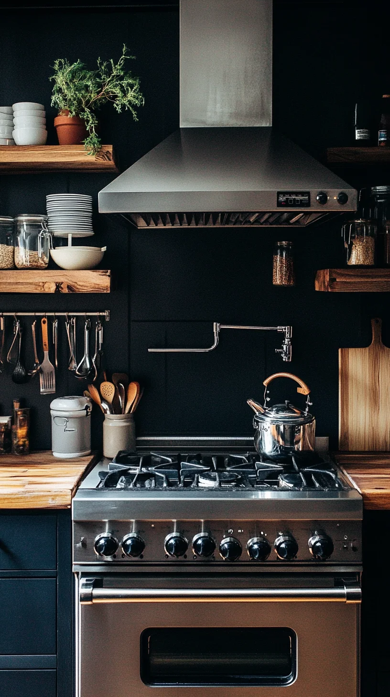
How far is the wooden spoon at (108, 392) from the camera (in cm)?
244.9
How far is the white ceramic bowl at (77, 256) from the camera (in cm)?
229.3
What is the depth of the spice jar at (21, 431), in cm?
240.8
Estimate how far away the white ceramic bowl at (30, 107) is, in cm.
228.9
